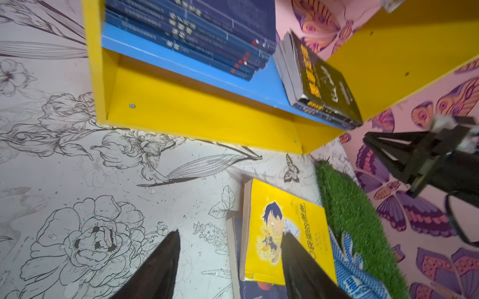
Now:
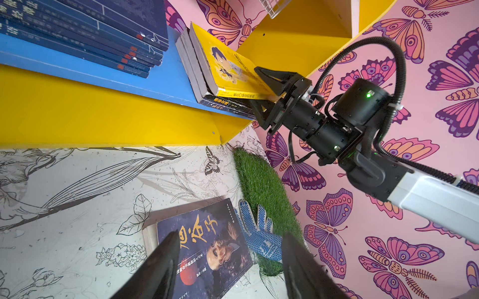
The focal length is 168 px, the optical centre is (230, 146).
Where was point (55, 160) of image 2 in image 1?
[175, 144]
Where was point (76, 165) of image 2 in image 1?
[187, 151]
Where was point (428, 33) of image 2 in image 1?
out of view
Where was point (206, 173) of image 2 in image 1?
[285, 180]
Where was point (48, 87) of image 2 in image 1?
[176, 91]
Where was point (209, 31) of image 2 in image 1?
[302, 38]
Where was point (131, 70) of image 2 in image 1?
[240, 74]
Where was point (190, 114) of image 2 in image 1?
[274, 120]
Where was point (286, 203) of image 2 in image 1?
[384, 242]
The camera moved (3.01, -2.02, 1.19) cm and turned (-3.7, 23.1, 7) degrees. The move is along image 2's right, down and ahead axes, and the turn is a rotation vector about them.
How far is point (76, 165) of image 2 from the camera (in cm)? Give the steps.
Same point in image 1: (187, 151)
Lens distortion: small
Without the rotation = (187, 151) rotated by (3.7, -23.1, -7) degrees = (102, 151)
Shift in x = 102 - 76 = 26 px
Pixels from centre = 102 - 230 = -128 px
Depth = (focal length * move right - pixels from centre * move ahead) / shift = (168 * 3.01 - (-128) * 1.19) / 26 = (505.68 - (-152.32)) / 26 = 658 / 26 = 25.3 cm
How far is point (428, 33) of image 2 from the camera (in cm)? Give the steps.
Same point in image 1: out of view, so can't triangulate
Estimated depth: about 51.4 cm
